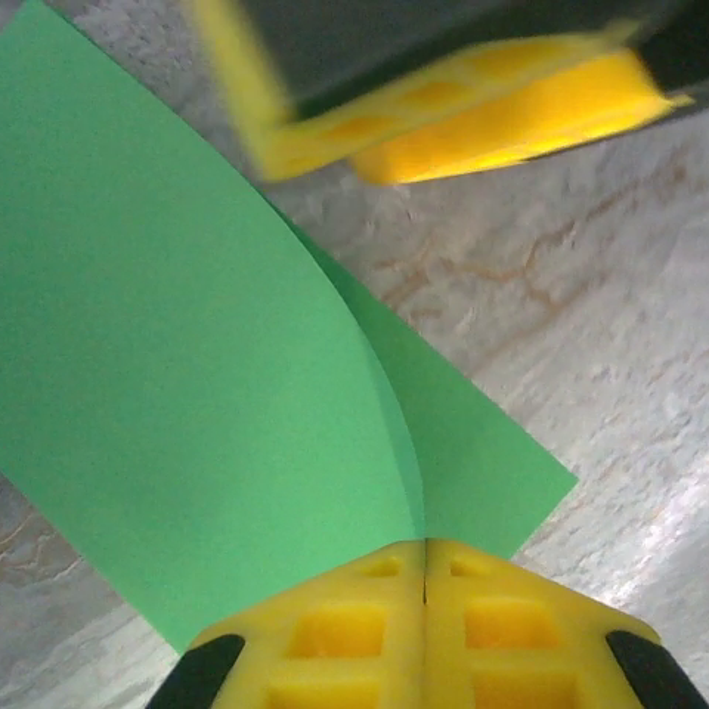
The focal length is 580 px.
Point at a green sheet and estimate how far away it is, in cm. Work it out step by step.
Position in the image: (222, 420)
Endpoints: (49, 518), (304, 237)
Size in pixels = sqrt((304 - 49)^2 + (518 - 237)^2) = 379 px
Real size ≈ 9.9 cm
Depth = focal length * real size / size in pixels = 580 * 9.9 / 379 = 15.2 cm
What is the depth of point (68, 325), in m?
0.153
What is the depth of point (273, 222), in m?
0.156
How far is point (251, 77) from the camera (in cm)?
6.7
